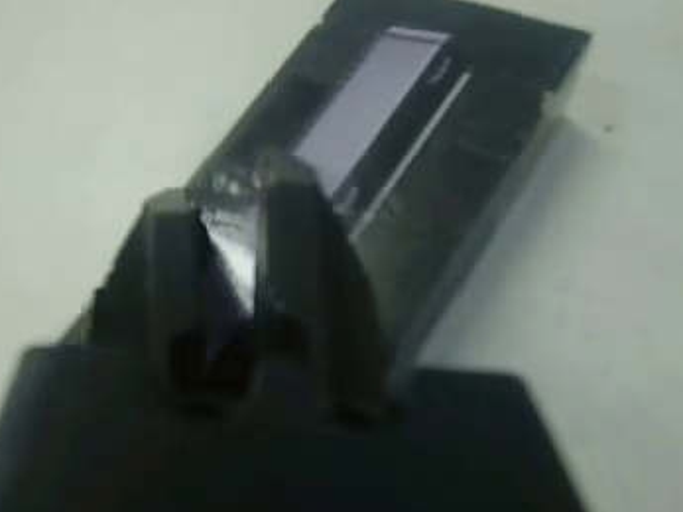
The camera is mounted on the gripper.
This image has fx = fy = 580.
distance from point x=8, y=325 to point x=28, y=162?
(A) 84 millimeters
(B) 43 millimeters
B
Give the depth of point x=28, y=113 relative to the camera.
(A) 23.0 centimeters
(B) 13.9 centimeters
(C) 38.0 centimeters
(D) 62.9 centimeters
B
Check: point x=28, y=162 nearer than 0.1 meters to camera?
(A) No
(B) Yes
A
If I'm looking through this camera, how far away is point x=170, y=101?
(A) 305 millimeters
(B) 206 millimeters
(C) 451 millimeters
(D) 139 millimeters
D
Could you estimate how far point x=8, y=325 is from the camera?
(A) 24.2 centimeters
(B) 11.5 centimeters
B
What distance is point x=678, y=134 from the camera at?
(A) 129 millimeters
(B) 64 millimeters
A
